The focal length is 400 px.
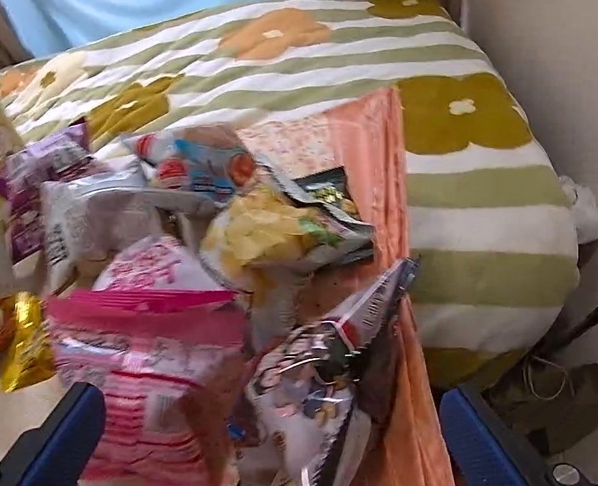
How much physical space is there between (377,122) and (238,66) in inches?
24.08

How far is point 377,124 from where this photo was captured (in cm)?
35.8

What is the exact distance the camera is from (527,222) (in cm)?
48.9

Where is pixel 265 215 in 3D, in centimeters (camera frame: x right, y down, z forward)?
(-2.0, -1.6, 23.7)

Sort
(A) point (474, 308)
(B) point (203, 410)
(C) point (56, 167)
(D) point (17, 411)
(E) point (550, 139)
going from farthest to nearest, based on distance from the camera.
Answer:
(E) point (550, 139)
(A) point (474, 308)
(C) point (56, 167)
(D) point (17, 411)
(B) point (203, 410)

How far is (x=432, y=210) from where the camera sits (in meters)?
0.529

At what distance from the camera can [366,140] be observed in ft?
1.198

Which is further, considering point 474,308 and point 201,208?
point 474,308

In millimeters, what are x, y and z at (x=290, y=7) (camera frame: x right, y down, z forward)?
(-13, -689, 1026)

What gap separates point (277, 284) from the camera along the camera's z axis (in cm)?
23.2

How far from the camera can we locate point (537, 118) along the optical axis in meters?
0.852

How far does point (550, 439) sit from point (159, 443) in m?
0.793

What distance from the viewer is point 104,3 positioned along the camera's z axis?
1.291 m

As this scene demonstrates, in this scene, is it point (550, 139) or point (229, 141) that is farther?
point (550, 139)

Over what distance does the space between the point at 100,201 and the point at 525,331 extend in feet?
1.747

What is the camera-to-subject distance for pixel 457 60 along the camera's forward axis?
29.68 inches

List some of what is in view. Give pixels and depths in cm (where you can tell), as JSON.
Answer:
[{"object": "orange cloth", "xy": [406, 417]}, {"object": "flowered striped quilt", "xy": [400, 58], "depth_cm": 78.8}, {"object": "silver-purple bag", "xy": [321, 397]}, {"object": "yellow chip bag", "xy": [269, 227], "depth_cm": 23.0}, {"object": "pink striped bag", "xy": [152, 378]}]

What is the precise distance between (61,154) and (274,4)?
983mm
